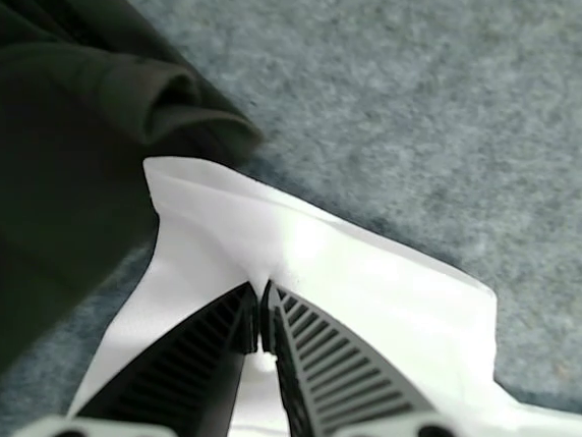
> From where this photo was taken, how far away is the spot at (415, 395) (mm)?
86 mm
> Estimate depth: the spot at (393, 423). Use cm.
7.8 cm
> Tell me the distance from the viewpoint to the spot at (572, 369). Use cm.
17.4 cm
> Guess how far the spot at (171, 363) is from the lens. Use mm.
93 mm
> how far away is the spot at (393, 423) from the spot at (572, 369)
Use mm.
130 mm
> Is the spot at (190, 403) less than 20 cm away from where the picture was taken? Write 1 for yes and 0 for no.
1
